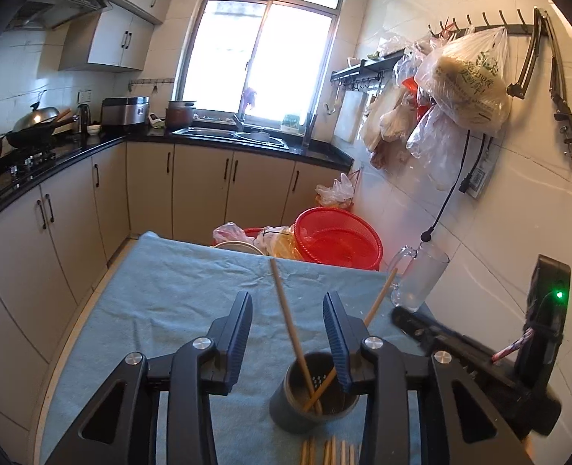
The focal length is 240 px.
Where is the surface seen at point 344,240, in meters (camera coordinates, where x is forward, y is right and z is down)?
(0.954, 0.240, 0.034)

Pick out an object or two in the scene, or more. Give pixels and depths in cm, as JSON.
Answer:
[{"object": "tiled wall", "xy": [479, 288], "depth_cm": 43.9}, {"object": "blue cloth", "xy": [168, 289], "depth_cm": 37.5}, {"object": "dark grey holder cup", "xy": [290, 415], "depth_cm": 19.2}]

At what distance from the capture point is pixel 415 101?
627 mm

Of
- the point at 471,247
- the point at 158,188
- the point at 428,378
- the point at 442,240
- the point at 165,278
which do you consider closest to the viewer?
the point at 428,378

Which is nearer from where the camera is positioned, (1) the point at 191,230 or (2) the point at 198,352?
(2) the point at 198,352

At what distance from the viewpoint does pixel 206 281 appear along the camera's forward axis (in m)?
0.421

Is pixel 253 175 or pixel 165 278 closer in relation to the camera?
pixel 165 278

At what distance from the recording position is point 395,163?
0.904 m

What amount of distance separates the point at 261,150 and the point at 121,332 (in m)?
1.203

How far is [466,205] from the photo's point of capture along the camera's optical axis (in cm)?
52.0

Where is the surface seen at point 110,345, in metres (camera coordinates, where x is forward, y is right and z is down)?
(0.241, -0.257, 0.162)

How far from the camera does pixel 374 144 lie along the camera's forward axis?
914 mm

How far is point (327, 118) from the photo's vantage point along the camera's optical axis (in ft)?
5.405

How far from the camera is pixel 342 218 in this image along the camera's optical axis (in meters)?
0.954

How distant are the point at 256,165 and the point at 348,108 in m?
0.757

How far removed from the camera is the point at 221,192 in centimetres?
139.7

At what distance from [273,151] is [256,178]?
193mm

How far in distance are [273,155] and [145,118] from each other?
959 millimetres
